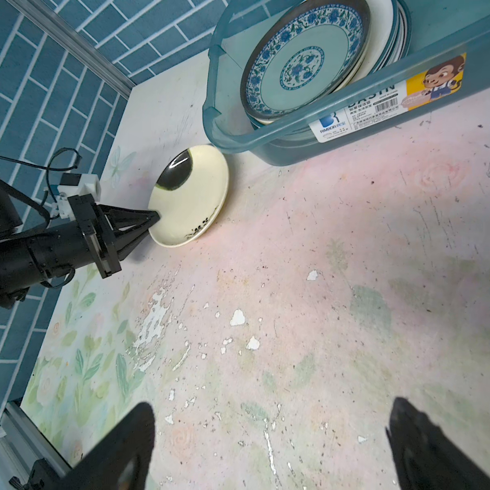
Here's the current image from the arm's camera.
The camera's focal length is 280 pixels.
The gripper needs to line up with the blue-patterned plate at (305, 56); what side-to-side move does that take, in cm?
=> With respect to the gripper tips, the lateral displacement of the blue-patterned plate at (305, 56) is 4.5 centimeters to the right.
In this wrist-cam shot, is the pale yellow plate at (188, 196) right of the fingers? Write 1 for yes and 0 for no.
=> 0
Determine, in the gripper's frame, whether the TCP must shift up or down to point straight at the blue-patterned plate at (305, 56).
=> For pointing at the blue-patterned plate at (305, 56), the required vertical shift in the end effector's frame is up.
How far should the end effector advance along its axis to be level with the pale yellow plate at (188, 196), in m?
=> The axial distance from the jaws to the pale yellow plate at (188, 196) is 0.345 meters.
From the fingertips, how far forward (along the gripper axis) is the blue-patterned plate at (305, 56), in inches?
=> To be level with the blue-patterned plate at (305, 56), the gripper must still advance 12.4 inches.
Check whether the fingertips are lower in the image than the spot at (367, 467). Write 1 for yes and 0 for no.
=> 0.
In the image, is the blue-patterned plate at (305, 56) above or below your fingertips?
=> In the image, the blue-patterned plate at (305, 56) is above the fingertips.
